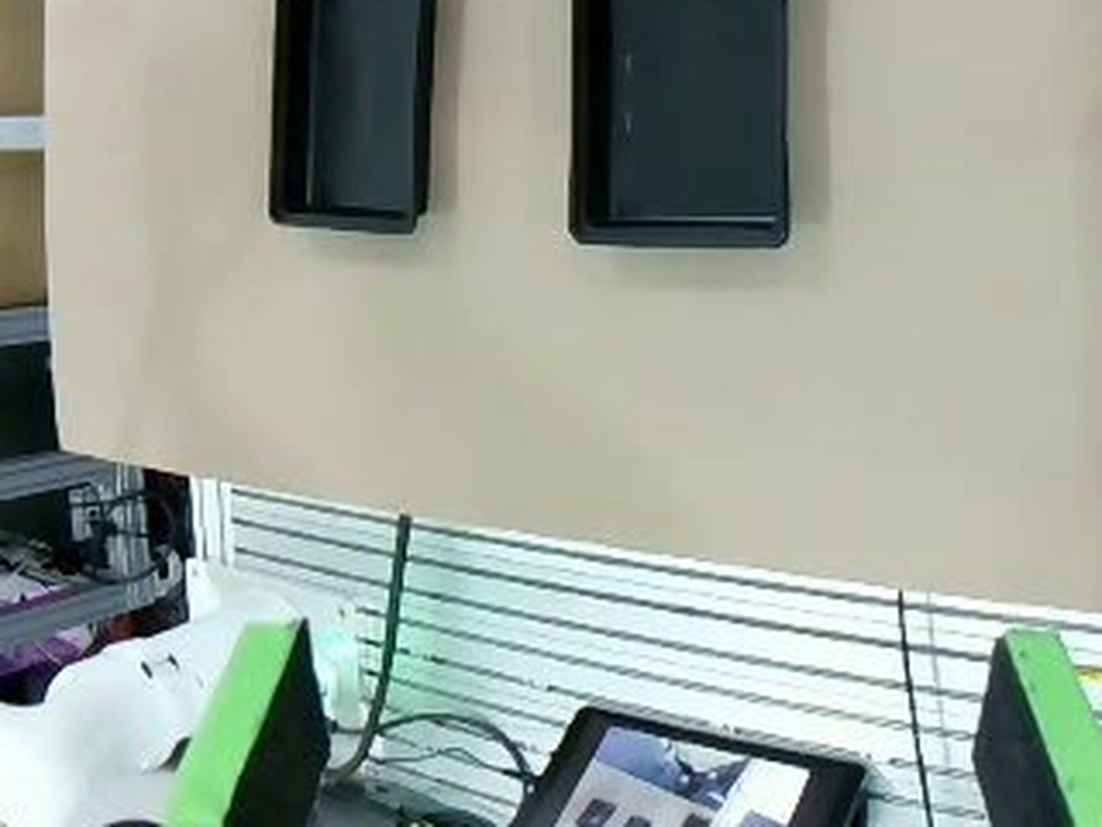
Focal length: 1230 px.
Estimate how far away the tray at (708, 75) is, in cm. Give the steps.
Physical size ≈ 12.8 cm
Edge pixels: (573, 75), (786, 75)
Size in the image = 786 - 573 = 213 px
Depth = focal length * physical size / size in the image = 1230 * 12.8 / 213 = 73.9 cm
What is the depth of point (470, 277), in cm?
80.9
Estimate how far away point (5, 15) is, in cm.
195.8
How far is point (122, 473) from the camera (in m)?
2.169
